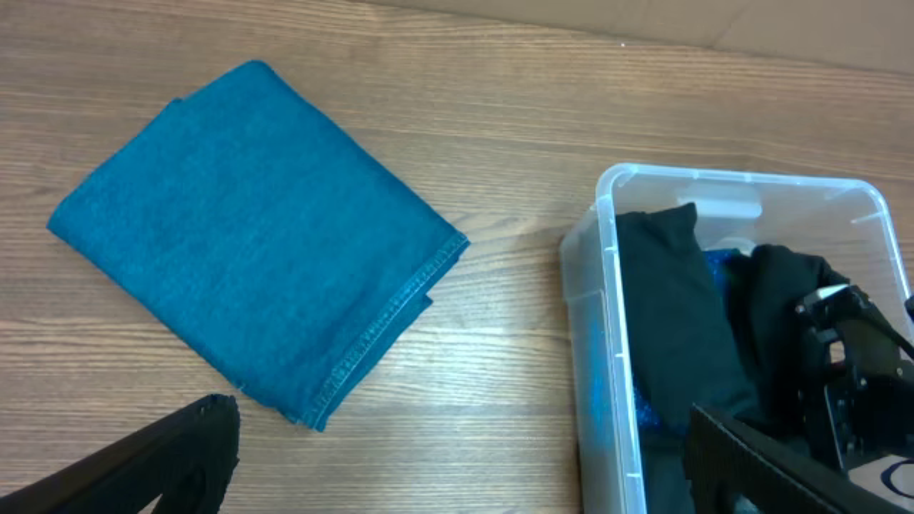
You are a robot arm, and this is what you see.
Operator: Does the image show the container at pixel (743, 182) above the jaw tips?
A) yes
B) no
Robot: A) yes
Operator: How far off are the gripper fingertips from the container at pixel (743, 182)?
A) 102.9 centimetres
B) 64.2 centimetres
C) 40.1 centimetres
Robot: C) 40.1 centimetres
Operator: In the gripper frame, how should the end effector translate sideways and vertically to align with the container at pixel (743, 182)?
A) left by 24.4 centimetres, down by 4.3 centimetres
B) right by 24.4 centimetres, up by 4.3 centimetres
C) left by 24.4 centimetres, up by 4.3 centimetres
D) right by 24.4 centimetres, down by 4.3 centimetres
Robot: D) right by 24.4 centimetres, down by 4.3 centimetres
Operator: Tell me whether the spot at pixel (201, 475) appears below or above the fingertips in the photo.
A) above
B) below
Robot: B) below
